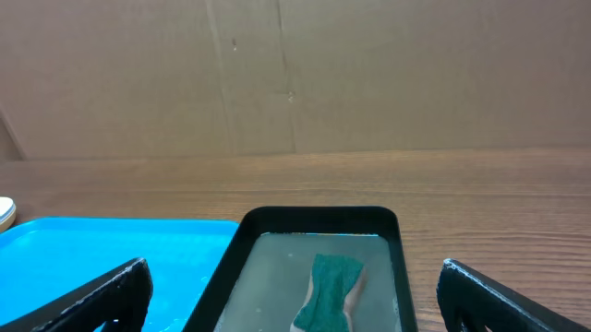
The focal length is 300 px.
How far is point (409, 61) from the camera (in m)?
0.53
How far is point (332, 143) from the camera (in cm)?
63.2
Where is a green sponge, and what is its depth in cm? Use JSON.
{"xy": [335, 286], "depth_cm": 28.5}
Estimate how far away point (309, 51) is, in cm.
56.2
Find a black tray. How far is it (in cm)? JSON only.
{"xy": [367, 220], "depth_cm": 37.5}
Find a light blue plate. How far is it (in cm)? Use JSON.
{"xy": [60, 250], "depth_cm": 43.3}
